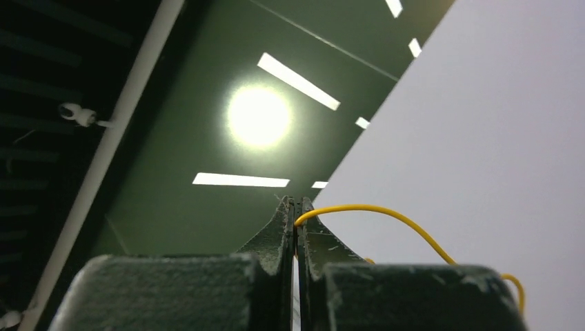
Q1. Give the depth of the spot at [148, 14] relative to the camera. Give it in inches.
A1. 61.3 inches

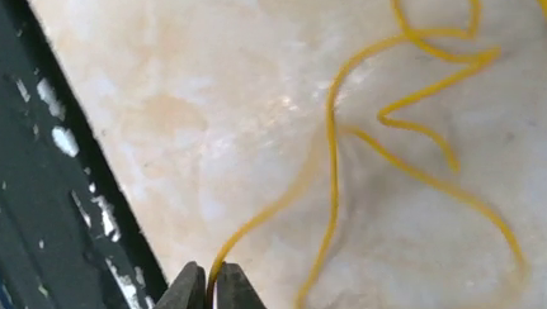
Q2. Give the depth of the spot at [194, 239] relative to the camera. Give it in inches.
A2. 7.3 inches

